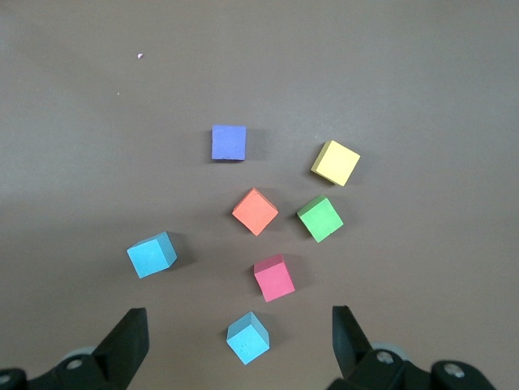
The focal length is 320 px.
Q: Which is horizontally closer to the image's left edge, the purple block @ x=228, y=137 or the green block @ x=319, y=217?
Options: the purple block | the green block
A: the purple block
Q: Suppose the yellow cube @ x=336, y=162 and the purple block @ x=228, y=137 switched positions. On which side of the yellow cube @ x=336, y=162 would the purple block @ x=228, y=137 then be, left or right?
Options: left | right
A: right
